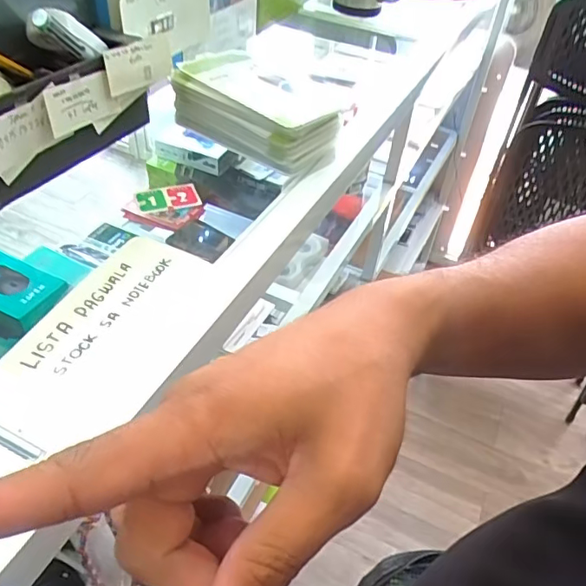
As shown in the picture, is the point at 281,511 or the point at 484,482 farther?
the point at 484,482

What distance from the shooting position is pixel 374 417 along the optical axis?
0.609ft

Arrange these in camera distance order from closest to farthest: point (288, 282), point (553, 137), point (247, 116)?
point (247, 116) < point (288, 282) < point (553, 137)

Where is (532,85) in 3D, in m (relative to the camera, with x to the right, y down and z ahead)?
(0.612, -0.530, 1.370)

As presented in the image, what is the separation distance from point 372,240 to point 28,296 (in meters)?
0.76

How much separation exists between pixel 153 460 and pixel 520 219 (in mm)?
1608

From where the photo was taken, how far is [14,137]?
0.45 m

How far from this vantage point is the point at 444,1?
39.88 inches

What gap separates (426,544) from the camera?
53.59 inches

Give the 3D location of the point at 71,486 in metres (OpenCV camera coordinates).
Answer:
(-0.063, 0.055, 0.154)

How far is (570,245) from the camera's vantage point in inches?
12.25

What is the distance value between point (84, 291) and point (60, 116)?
0.588 ft

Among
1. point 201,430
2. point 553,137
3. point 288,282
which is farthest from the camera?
point 553,137

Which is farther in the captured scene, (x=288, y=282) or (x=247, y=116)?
(x=288, y=282)

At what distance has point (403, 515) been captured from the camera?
141.4 cm

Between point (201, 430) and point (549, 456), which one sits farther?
point (549, 456)

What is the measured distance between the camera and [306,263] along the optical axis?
47.58 inches

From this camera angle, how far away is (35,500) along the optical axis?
0.495 feet

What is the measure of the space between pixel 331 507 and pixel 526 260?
0.19 metres

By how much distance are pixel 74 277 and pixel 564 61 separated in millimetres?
1310

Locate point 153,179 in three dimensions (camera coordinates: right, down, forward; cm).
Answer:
(-23.9, -19.6, 92.3)

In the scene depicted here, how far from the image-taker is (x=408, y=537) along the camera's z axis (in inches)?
53.49

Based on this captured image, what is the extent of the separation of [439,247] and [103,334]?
6.222 ft
